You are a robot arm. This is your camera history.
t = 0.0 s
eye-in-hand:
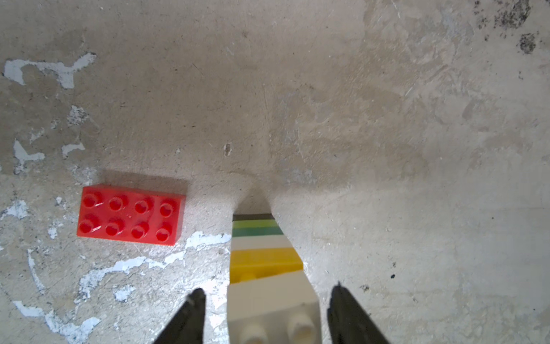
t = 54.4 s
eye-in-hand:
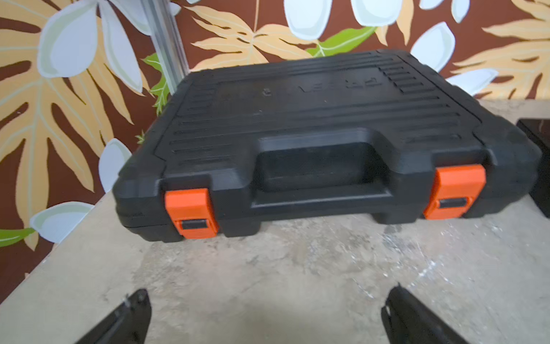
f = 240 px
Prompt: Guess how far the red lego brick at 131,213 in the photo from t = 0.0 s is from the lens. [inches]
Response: 6.6

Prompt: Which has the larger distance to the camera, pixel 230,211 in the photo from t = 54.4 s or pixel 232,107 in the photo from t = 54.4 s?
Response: pixel 232,107 in the photo from t = 54.4 s

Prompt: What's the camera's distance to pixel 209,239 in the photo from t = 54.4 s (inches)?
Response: 9.8

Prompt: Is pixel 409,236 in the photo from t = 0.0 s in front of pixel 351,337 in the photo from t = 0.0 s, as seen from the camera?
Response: no

